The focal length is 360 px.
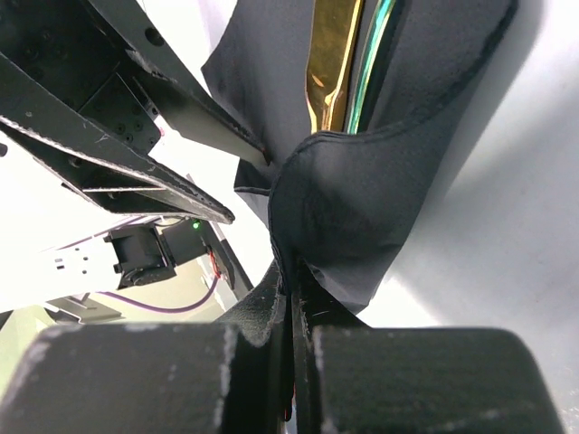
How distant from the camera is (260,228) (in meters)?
0.299

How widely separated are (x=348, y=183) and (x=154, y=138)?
0.163 meters

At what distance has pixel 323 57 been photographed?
0.120 metres

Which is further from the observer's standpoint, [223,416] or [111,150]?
[111,150]

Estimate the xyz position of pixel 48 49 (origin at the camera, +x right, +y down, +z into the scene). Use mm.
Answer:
(-112, -77, 159)

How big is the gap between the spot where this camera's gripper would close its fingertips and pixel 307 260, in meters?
0.025

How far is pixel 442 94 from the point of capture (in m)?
0.083

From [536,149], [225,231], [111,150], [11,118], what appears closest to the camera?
[536,149]

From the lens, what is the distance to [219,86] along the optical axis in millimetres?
221

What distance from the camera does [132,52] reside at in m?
0.179

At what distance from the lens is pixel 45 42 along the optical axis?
158 millimetres

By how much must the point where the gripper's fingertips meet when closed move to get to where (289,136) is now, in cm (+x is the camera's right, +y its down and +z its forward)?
(-0.1, -5.8, 2.5)

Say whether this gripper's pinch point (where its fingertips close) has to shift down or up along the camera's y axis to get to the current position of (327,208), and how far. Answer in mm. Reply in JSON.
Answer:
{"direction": "up", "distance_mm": 20}

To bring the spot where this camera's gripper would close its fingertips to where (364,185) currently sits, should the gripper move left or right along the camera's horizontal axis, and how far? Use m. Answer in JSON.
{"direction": "right", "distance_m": 0.022}

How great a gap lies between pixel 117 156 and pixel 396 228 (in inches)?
4.96

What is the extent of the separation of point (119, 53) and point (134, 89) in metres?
0.020

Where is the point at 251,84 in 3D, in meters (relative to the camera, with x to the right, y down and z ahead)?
(-0.023, -0.073, 0.191)

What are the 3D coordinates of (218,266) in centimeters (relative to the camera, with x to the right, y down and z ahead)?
(-12.2, 7.6, 57.3)

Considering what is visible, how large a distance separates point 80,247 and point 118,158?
1.199ft

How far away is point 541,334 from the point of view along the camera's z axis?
0.291ft

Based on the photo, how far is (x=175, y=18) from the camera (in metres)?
0.287

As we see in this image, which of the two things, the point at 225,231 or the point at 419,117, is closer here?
the point at 419,117

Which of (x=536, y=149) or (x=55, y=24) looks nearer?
(x=536, y=149)

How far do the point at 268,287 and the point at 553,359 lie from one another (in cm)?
7.6

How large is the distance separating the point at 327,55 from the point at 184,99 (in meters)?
0.105

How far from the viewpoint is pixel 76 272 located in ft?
1.459

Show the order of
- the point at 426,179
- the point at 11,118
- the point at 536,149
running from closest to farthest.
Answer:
the point at 536,149 < the point at 426,179 < the point at 11,118
